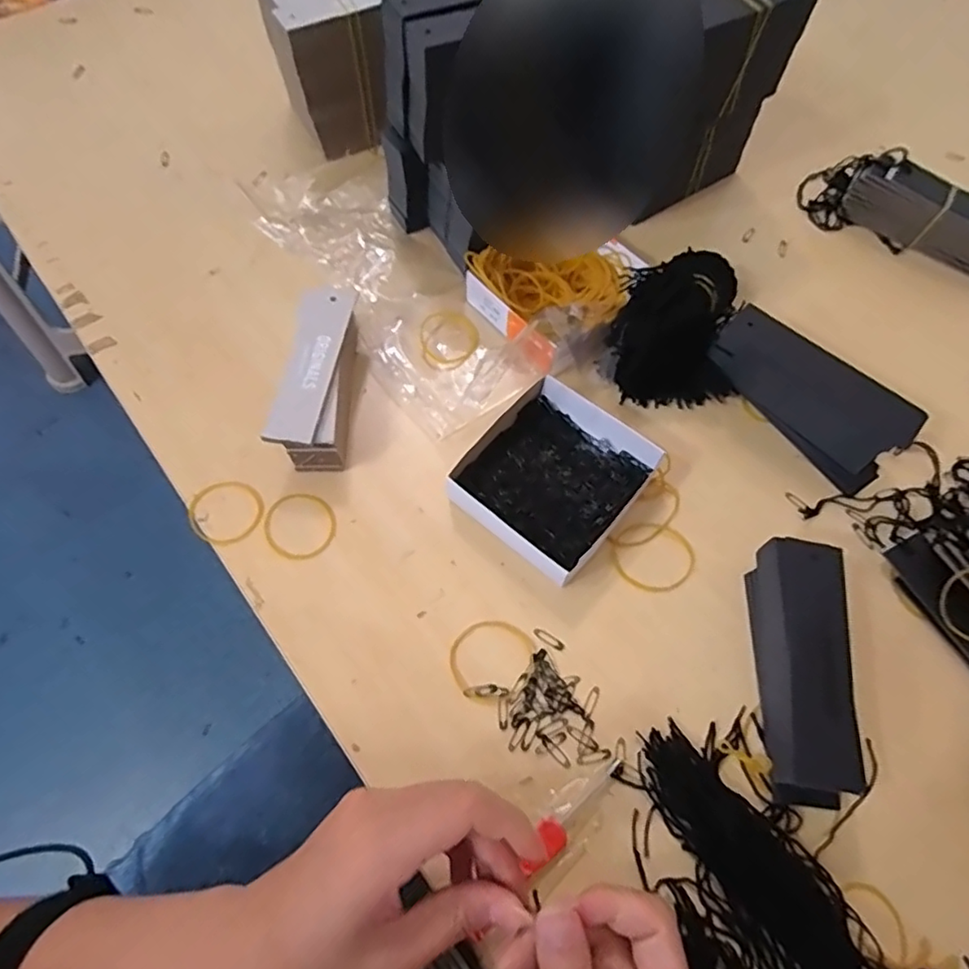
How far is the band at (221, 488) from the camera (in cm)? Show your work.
Endpoints: (186, 513), (264, 513)
Physical size ≈ 5.0 cm
Size in pixels = 264 - 186 = 78 px
Focal length ≈ 590 px
Distance = focal length × physical size / size in pixels = 590 × 5.0 / 78 = 37.8 cm
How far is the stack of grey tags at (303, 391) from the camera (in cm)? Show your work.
Endpoints: (320, 288), (302, 471)
Physical size ≈ 12.4 cm
Size in pixels = √((320 - 302)² + (471 - 288)²) = 184 px
Distance = focal length × physical size / size in pixels = 590 × 12.4 / 184 = 39.8 cm
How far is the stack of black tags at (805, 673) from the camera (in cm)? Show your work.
Endpoints: (790, 537), (818, 806)
Physical size ≈ 14.7 cm
Size in pixels = √((818 - 790)² + (806 - 537)²) = 270 px
Distance = focal length × physical size / size in pixels = 590 × 14.7 / 270 = 32.1 cm
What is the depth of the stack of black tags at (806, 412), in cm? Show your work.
Endpoints: (723, 327), (903, 448)
Physical size ≈ 14.4 cm
Size in pixels = √((903 - 723)² + (448 - 327)²) = 217 px
Distance = focal length × physical size / size in pixels = 590 × 14.4 / 217 = 39.2 cm
